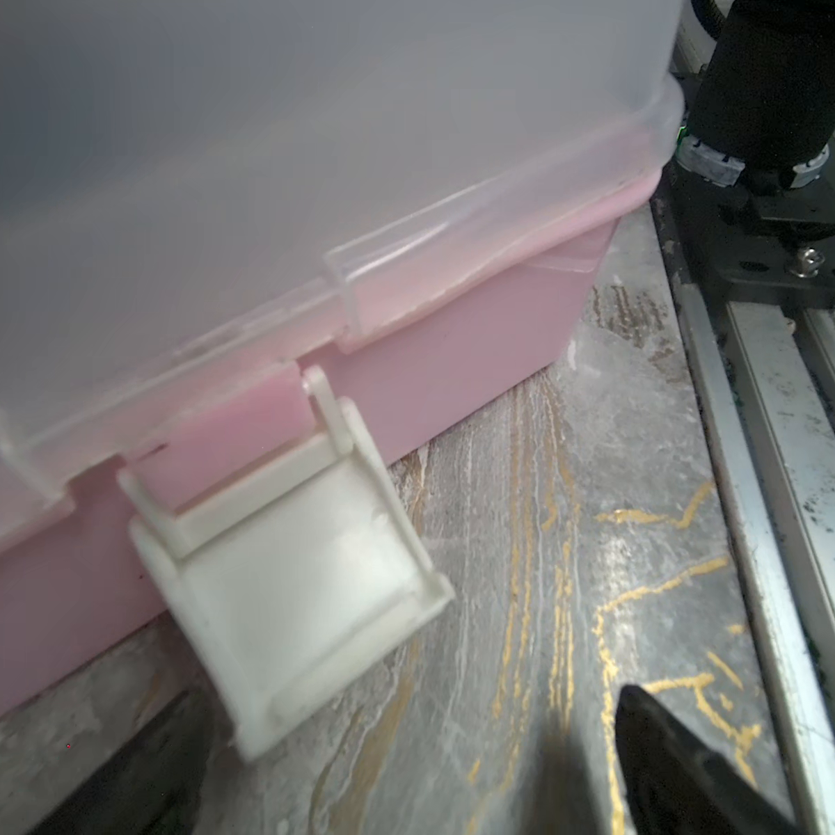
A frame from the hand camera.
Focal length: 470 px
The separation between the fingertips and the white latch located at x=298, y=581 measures 2.9 centimetres.
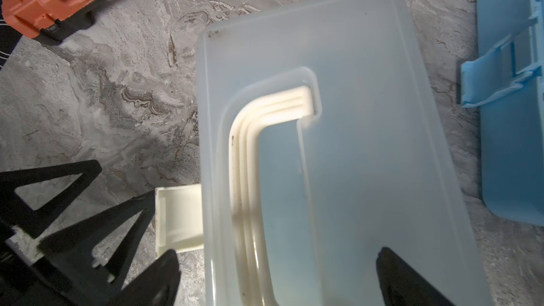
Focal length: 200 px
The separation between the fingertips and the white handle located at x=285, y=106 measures 7.8 centimetres.
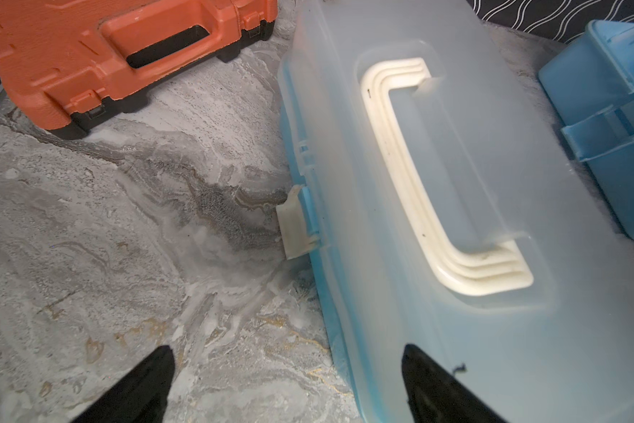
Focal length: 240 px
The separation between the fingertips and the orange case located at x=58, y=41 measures 27.9 centimetres.
